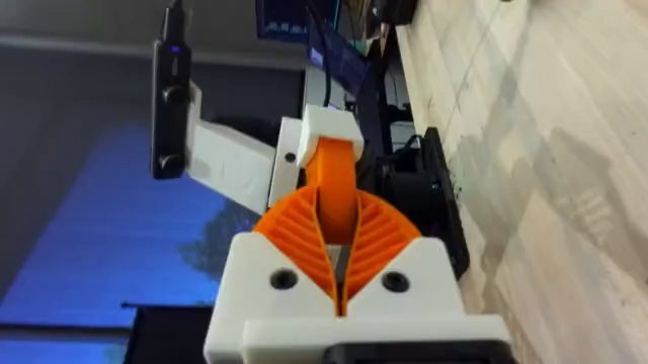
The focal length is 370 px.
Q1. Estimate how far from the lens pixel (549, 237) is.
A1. Approx. 24.6cm

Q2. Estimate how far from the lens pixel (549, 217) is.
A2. Approx. 24.7cm

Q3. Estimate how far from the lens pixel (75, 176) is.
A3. Approx. 161.0cm

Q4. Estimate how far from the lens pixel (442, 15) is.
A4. Approx. 45.7cm

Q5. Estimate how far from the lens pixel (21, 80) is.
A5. Approx. 175.2cm

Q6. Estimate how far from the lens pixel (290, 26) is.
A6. Approx. 118.6cm

